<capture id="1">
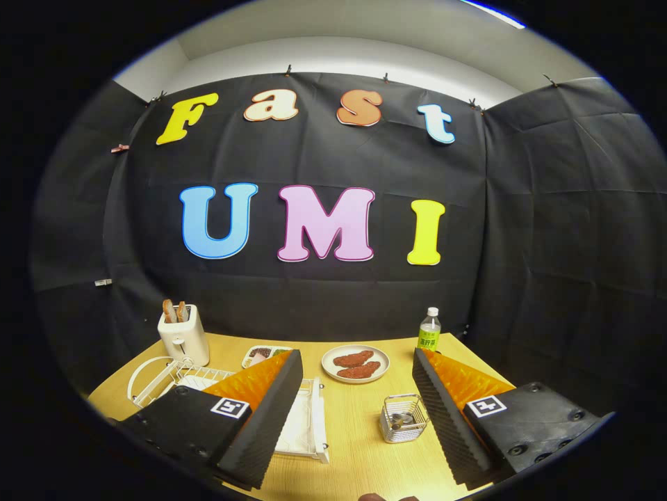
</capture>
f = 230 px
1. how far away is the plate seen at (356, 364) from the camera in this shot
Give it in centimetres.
It's about 58.0 centimetres away.
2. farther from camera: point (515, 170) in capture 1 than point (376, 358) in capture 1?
Yep
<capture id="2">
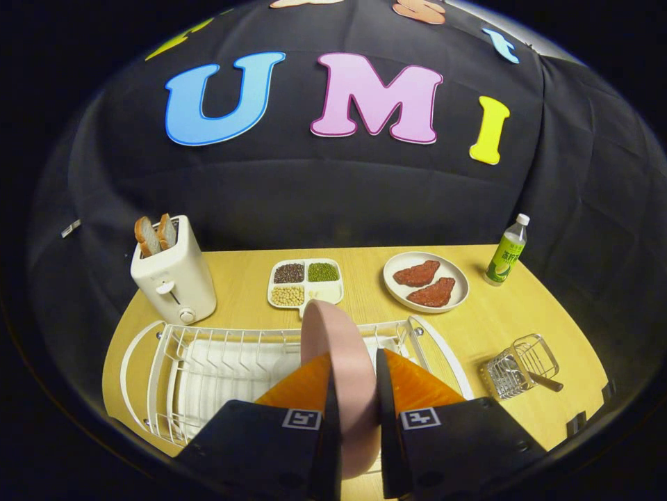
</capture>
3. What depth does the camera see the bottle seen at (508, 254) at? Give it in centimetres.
That's 41.6 centimetres.
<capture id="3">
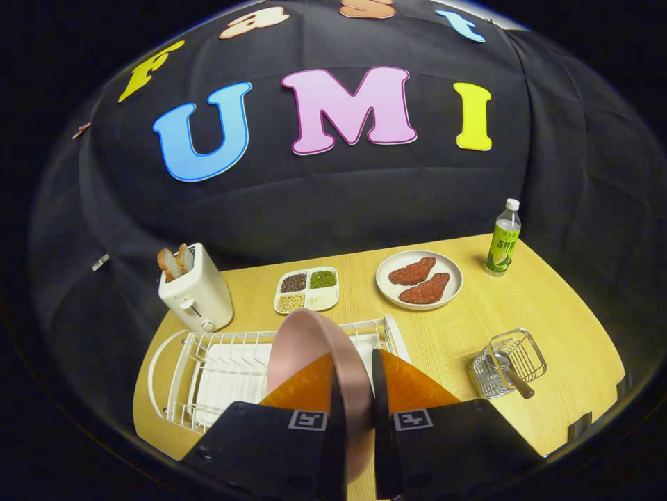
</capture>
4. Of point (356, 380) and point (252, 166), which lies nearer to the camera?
Point (356, 380) is closest.
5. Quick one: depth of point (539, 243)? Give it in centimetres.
About 68.6 centimetres from the camera.
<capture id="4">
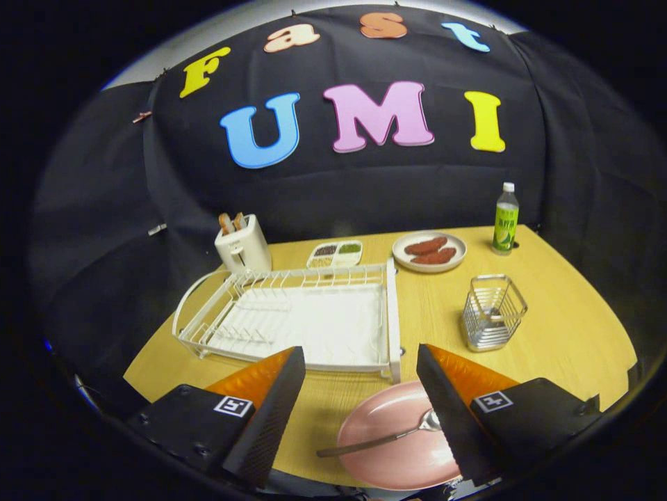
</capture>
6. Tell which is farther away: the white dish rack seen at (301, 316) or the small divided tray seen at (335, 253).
That's the small divided tray.
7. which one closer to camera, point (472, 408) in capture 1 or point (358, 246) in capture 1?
Point (472, 408) in capture 1, by the look of it.
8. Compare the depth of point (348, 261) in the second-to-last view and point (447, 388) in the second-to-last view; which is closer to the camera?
Pretty sure it's point (447, 388) in the second-to-last view.
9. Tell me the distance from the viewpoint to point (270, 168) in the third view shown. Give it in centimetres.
Roughly 54.3 centimetres.
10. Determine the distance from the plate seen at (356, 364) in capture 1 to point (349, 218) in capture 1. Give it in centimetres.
roughly 55.5 centimetres
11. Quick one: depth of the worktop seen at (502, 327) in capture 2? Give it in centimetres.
Approximately 35.4 centimetres.
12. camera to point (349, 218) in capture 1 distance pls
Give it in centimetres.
I'd say 79.7 centimetres.
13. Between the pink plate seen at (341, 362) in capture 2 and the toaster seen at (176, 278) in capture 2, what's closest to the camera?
The pink plate.
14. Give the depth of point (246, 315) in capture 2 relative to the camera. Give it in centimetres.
Maybe 39.6 centimetres.
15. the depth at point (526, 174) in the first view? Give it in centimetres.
Maybe 67.1 centimetres.
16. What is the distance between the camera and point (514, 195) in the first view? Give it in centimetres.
It's 74.5 centimetres away.
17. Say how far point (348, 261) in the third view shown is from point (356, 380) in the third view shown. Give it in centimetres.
52.8 centimetres
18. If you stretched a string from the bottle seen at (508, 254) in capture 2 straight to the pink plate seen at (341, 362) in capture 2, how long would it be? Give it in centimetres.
Just about 51.0 centimetres.
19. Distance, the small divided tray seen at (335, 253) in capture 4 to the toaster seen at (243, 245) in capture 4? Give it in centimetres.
The distance is about 26.1 centimetres.
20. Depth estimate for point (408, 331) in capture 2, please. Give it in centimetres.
30.0 centimetres from the camera.
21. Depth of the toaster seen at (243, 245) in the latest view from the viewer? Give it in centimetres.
Depth: 56.4 centimetres.
